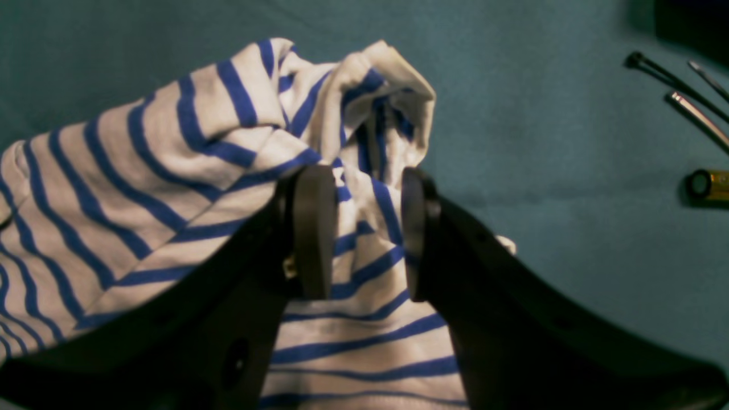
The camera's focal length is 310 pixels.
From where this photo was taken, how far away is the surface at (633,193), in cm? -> 14.9 centimetres
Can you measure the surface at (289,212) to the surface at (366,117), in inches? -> 2.3 inches
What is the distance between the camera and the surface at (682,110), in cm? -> 14.7 centimetres
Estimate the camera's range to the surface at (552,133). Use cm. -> 14.8 centimetres
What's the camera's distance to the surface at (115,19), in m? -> 0.152 metres
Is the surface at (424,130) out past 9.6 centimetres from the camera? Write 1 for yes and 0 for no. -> 1
